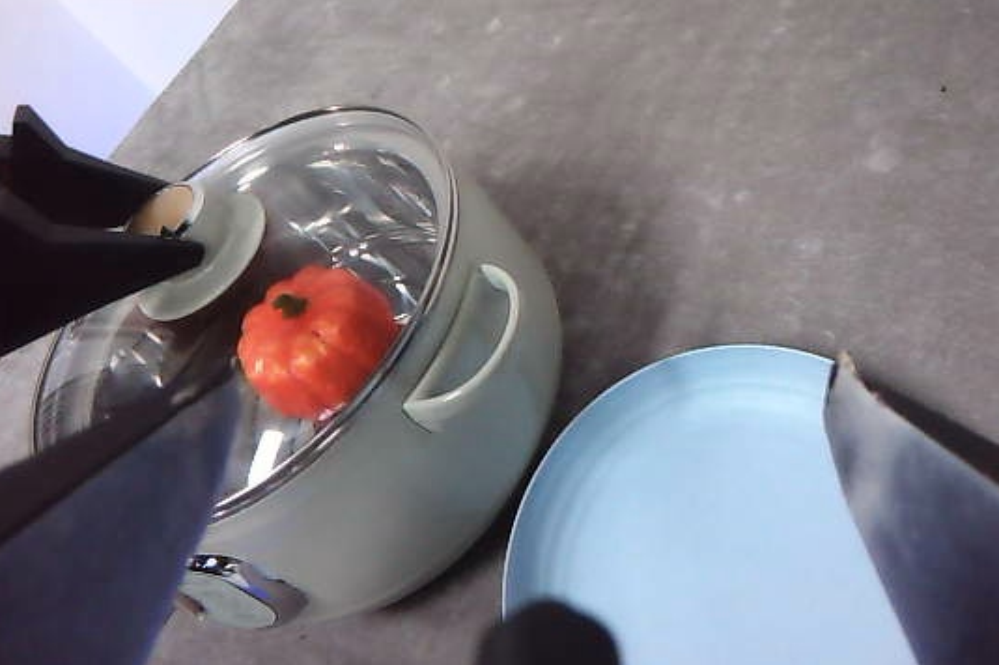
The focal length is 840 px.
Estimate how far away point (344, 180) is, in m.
0.472
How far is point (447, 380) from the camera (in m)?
0.349
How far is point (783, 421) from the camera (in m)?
0.385
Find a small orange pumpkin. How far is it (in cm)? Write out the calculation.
Position in the image: (316, 339)
Opposite edges: (262, 400), (364, 281)
Span in the image = sqrt((364 - 262)**2 + (400 - 281)**2) = 157 px
Physical span ~ 7.8 cm
Depth = focal length * physical span / span in the image = 840 * 7.8 / 157 = 41.7 cm
